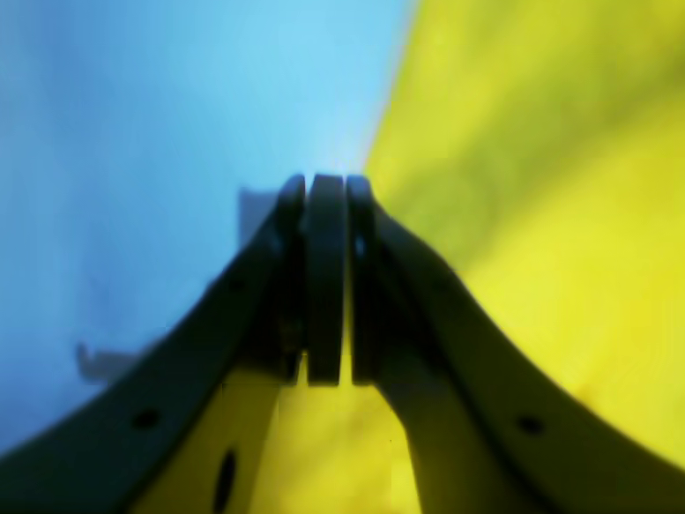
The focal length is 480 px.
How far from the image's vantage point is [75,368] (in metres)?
0.193

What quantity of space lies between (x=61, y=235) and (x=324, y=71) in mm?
121

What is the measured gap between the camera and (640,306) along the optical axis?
16.7 cm

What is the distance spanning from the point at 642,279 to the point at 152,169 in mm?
180

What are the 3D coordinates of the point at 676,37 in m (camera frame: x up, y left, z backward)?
(0.072, -0.110, -0.158)

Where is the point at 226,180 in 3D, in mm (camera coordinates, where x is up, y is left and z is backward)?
(28, 43, -178)

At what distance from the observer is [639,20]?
158 mm

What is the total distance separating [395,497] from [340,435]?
1.21 inches

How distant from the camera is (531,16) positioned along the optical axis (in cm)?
16.2

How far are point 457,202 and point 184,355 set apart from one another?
0.124m

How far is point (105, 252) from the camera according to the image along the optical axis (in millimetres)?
187

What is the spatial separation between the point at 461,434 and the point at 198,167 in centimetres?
14.6

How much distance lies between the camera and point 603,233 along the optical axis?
0.544ft

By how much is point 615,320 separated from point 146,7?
0.662ft

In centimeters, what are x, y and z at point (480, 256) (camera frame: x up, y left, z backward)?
(0.0, -4.8, -17.1)

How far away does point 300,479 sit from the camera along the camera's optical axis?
0.614 feet

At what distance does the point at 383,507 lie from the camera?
0.185 meters

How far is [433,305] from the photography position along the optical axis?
7.7 centimetres
